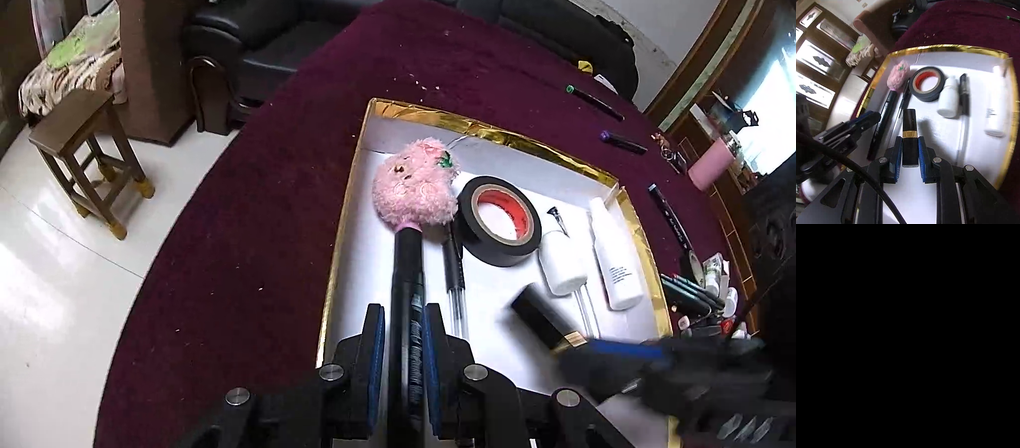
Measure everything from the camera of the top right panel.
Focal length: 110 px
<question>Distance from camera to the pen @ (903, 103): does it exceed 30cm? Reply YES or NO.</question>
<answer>NO</answer>
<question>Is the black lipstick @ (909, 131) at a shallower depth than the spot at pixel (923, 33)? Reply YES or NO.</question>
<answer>YES</answer>
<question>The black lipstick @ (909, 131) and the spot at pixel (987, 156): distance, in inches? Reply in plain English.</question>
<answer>The direct distance between the black lipstick @ (909, 131) and the spot at pixel (987, 156) works out to 4.3in.</answer>
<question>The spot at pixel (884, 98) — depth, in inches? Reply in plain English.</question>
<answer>The z-distance from the camera to the spot at pixel (884, 98) is 8.8in.</answer>
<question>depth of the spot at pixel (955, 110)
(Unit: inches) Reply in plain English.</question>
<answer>From where the picture was taken, the spot at pixel (955, 110) is about 5.1in away.</answer>
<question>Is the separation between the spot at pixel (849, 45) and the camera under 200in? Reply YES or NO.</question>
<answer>YES</answer>
